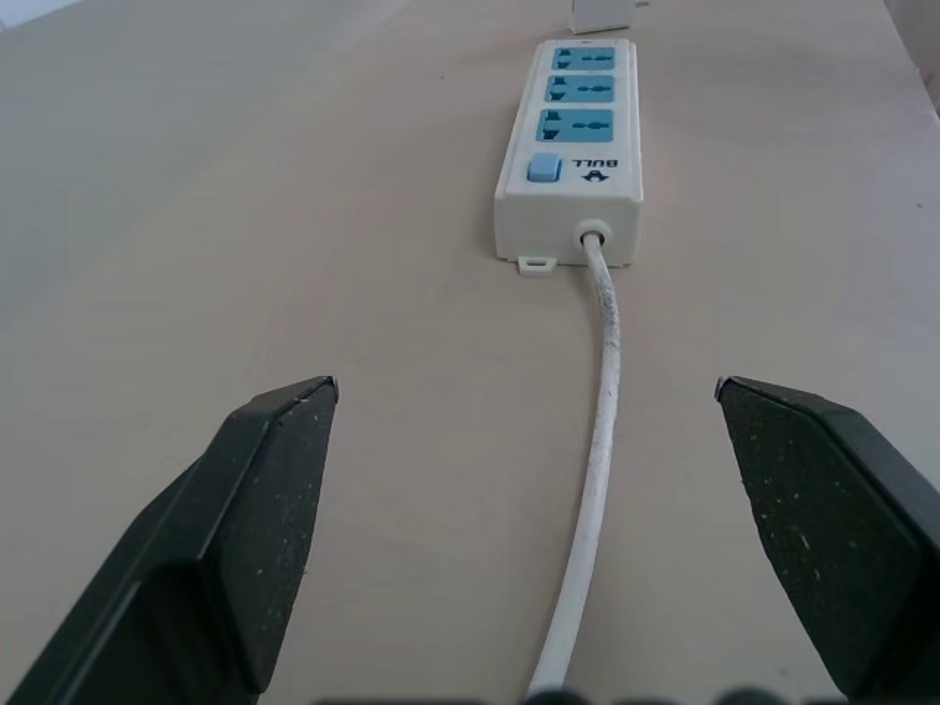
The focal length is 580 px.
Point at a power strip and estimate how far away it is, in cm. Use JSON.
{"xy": [569, 184], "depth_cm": 21.9}
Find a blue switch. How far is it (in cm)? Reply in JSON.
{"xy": [547, 165], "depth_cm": 22.6}
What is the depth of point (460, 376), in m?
0.202
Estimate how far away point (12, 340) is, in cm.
24.0
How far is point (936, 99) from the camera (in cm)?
31.0
